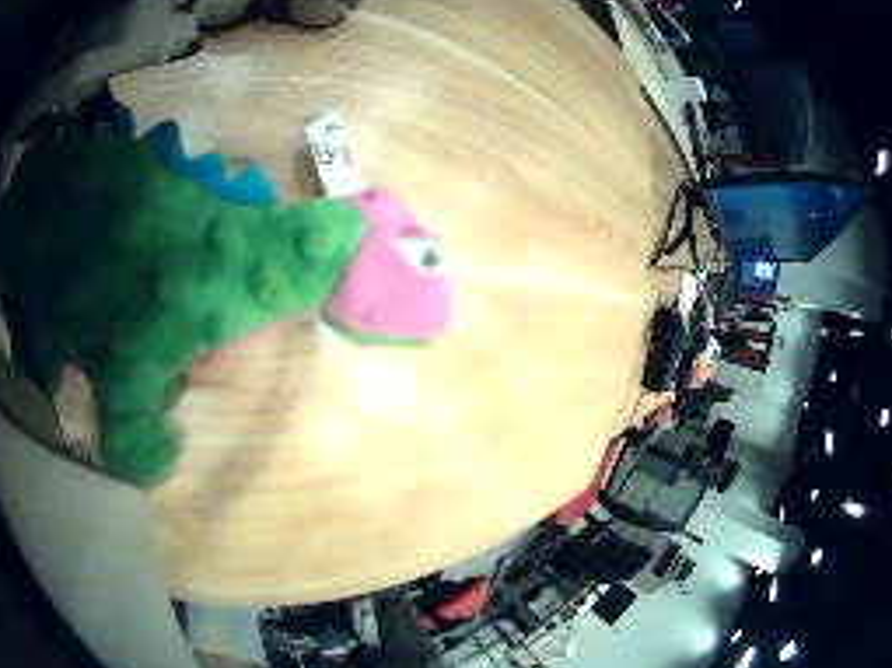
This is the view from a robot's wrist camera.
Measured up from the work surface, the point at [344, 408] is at 0 centimeters.
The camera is 15 centimeters above the work surface.
